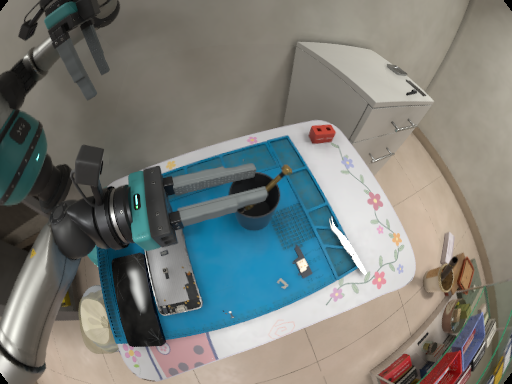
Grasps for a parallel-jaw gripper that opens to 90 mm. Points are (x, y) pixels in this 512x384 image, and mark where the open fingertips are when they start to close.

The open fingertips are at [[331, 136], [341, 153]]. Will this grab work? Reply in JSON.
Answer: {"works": false, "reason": "finger_hits_object"}

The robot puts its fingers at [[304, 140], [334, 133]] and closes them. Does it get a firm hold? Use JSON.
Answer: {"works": true}

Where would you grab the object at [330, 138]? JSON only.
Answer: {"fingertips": [[304, 138], [336, 135]]}

